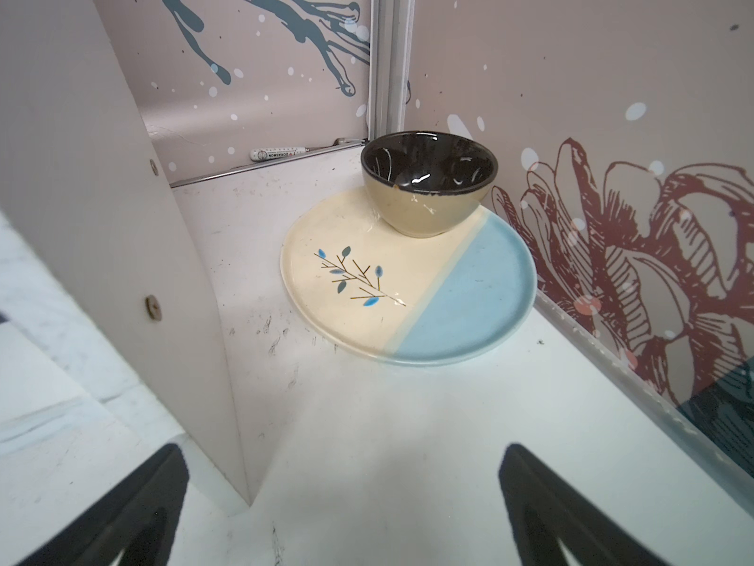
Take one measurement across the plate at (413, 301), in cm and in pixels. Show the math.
Real span ≈ 20.1 cm
Opposite edges: (280, 259), (533, 299)
Span in the image = √((533 - 280)² + (299 - 259)²) = 256 px
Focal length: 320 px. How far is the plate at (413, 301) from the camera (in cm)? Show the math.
Distance = focal length · real span / span in the image = 320 · 20.1 / 256 = 25.1 cm
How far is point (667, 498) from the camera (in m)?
0.162
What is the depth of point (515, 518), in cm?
8.6
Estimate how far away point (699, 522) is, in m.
0.155
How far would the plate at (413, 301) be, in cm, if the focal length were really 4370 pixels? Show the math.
Distance = focal length · real span / span in the image = 4370 · 20.1 / 256 = 343.1 cm
